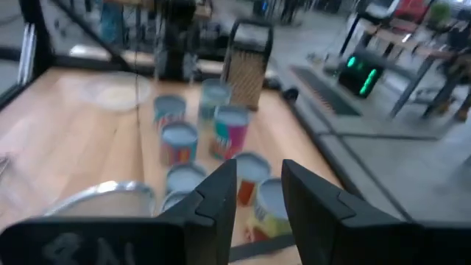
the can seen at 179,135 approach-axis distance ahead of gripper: 11.3 in.
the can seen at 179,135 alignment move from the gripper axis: 4.2 in to the left, 3.7 in down.
